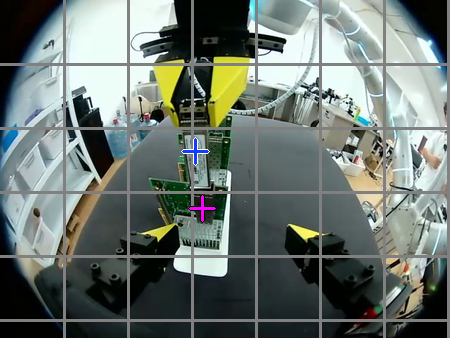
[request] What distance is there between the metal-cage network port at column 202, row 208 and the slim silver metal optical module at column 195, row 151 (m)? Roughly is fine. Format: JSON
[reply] {"value_m": 0.05}
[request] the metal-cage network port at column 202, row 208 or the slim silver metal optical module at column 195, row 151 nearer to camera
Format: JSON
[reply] {"value": "slim silver metal optical module"}
